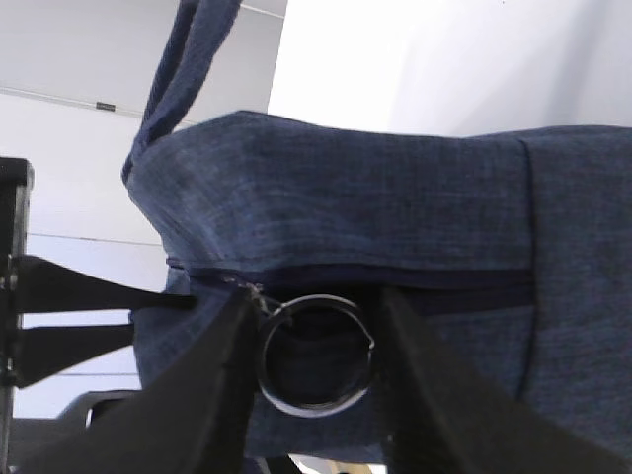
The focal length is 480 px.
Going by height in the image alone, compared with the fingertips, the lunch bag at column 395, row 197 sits higher.
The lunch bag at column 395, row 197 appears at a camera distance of 13.1 cm.
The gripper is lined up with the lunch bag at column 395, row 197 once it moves 2.3 cm to the right and 2.4 cm up.
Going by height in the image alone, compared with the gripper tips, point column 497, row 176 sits higher.
